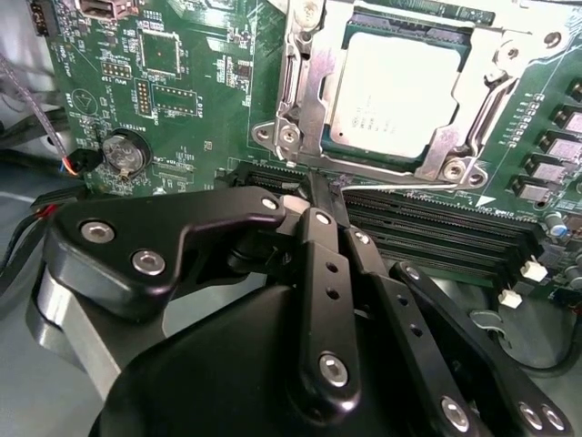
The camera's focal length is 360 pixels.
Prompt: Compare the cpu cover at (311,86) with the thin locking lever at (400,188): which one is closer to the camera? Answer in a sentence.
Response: Of the cpu cover at (311,86) and the thin locking lever at (400,188), the shallower in depth is the cpu cover.

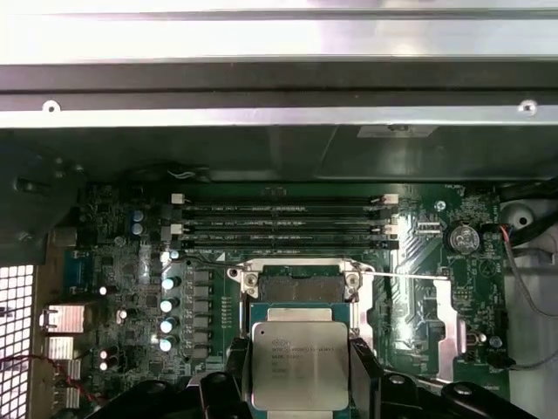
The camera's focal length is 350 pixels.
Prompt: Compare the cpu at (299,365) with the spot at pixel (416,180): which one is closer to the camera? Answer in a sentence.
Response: Of the cpu at (299,365) and the spot at pixel (416,180), the shallower in depth is the cpu at (299,365).

